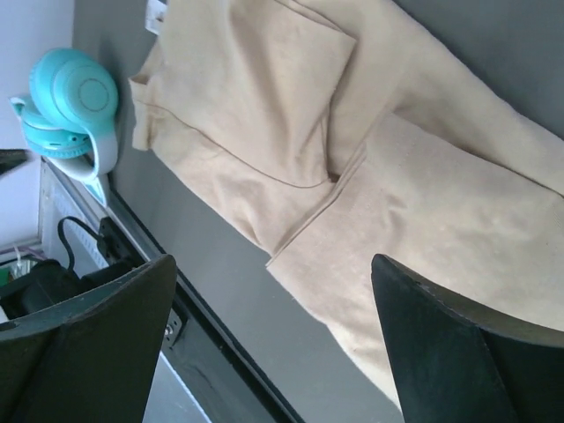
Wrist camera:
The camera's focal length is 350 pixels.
Operator: Does the TCP fall short of the teal headphones near <67, 110> after 0.1 m along its heading?
Robot: yes
Operator: Where is the teal headphones near <67, 110> left-right relative to the gripper fingers, and how far?
Robot: Looks like 0.214 m to the left.
